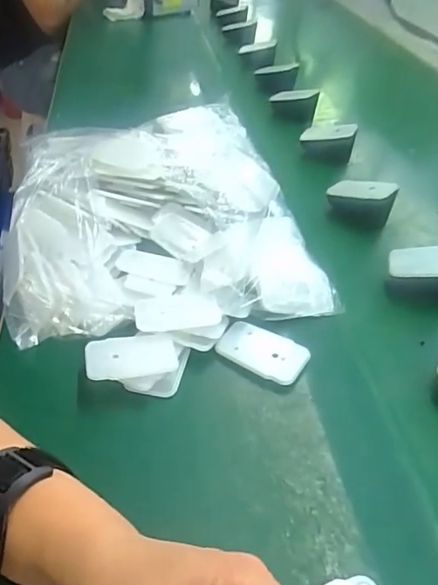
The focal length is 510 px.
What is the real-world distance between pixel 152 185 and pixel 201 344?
7.81 inches

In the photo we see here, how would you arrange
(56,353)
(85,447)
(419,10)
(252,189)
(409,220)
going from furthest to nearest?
(419,10) > (409,220) > (252,189) > (56,353) > (85,447)

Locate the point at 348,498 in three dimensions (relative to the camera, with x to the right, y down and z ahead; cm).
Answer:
(8.1, 13.1, 33.9)

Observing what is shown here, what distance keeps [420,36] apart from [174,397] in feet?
2.964

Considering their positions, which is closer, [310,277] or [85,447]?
[85,447]

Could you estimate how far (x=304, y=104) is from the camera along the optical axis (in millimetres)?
775

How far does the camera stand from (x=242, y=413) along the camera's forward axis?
384 millimetres

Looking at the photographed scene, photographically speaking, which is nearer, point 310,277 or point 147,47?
point 310,277

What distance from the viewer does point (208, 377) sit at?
0.405 m

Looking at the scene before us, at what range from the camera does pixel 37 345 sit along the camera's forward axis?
413 mm

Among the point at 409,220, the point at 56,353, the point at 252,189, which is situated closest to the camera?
the point at 56,353

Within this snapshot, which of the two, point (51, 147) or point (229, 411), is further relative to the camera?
point (51, 147)

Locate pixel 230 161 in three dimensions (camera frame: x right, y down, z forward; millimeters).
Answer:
(11, -138, 552)

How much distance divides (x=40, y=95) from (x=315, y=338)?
1.127m

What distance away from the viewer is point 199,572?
18.8 cm

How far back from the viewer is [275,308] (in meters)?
0.442

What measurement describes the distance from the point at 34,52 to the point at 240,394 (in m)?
1.112

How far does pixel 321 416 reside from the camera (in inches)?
15.12

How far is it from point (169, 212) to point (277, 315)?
0.168 metres

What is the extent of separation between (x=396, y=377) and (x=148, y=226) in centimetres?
26.2

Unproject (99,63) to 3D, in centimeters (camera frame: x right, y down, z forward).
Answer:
(-28.4, -54.2, 119.3)

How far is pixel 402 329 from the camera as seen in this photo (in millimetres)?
466

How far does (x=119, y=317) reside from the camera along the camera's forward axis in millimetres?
423
